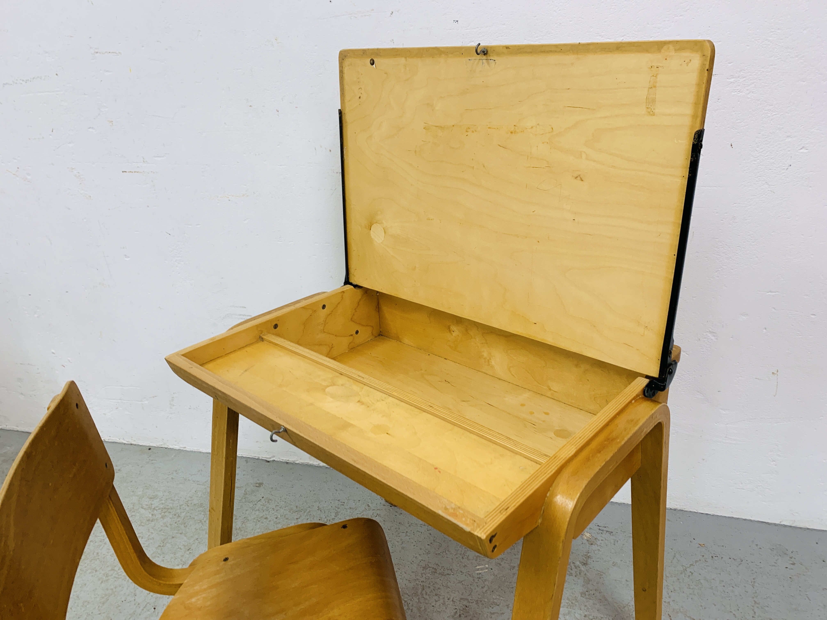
dist the wooden desk lid at (x=524, y=186) to the black metal hinge at (x=676, y=288) (feet) = 1.0
farther from camera (the bentwood desk leg at (x=222, y=474) vs the wooden desk lid at (x=524, y=186)) = bentwood desk leg
closer: the black metal hinge at (x=676, y=288) or pixel (x=425, y=173) = black metal hinge at (x=676, y=288)
pixel (x=160, y=161) depth (feet) = 6.8
